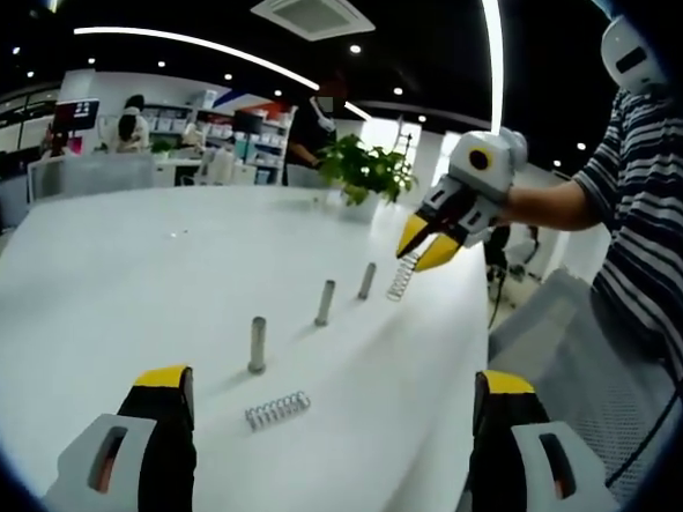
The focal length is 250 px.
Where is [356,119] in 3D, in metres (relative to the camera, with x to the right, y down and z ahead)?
(0.364, -3.263, 5.213)

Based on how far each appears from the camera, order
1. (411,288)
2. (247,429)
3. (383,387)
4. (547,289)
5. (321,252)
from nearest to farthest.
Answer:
(247,429), (383,387), (547,289), (411,288), (321,252)

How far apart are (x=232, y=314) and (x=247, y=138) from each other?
13.746ft

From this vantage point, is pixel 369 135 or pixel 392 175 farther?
pixel 369 135

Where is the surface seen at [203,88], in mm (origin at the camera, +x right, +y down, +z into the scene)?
(-2766, -3408, 3509)

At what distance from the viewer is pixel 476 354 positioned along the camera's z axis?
28.9 cm

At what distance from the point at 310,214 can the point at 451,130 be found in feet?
15.95

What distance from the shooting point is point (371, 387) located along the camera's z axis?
212mm

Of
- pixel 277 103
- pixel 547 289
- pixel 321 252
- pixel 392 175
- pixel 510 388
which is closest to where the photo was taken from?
pixel 510 388

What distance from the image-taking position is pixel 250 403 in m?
0.16

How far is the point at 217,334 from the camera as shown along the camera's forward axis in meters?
0.23

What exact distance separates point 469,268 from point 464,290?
0.23m

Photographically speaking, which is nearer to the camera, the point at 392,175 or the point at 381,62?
the point at 392,175

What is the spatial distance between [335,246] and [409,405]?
16.80 inches

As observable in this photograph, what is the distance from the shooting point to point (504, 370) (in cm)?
28.9

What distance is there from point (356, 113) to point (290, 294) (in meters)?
5.82

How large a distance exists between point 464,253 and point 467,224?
731 millimetres

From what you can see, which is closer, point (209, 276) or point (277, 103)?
point (209, 276)

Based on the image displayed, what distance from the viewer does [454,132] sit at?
420.1cm

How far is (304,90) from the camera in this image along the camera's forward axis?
4.57m

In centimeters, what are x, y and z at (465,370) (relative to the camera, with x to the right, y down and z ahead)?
(15.5, 14.2, 25.4)

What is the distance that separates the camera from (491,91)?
101.96 inches

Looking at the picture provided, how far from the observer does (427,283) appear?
19.56 inches
